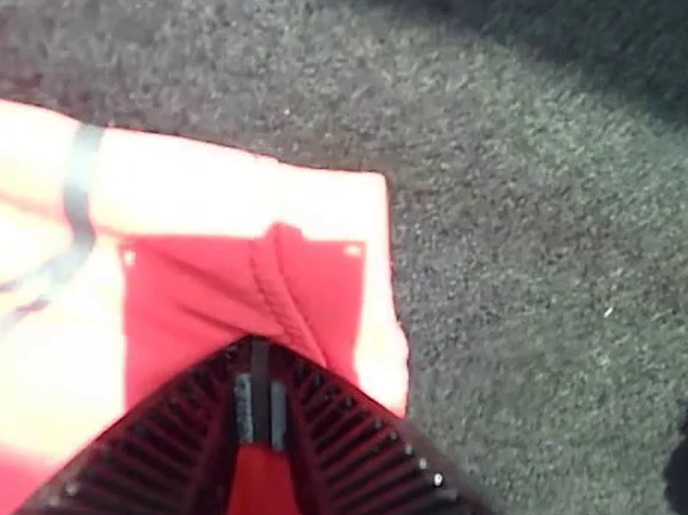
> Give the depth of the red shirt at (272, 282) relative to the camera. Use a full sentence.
In this image, the depth of the red shirt at (272, 282) is roughly 114 mm.
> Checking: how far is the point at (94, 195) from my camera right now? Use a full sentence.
Seen from the camera, the point at (94, 195) lies at a depth of 109 mm.
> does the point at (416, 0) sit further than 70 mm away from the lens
yes
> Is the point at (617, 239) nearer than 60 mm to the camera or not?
no
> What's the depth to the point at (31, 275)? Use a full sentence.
Judging by eye, the point at (31, 275) is 116 mm from the camera.
